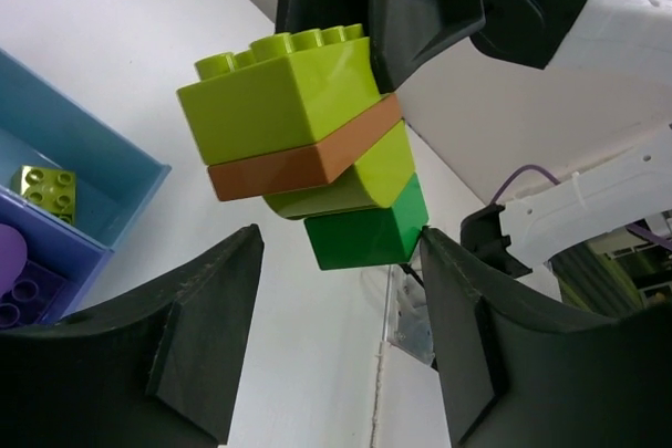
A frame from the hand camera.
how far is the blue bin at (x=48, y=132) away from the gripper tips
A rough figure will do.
roughly 10 inches
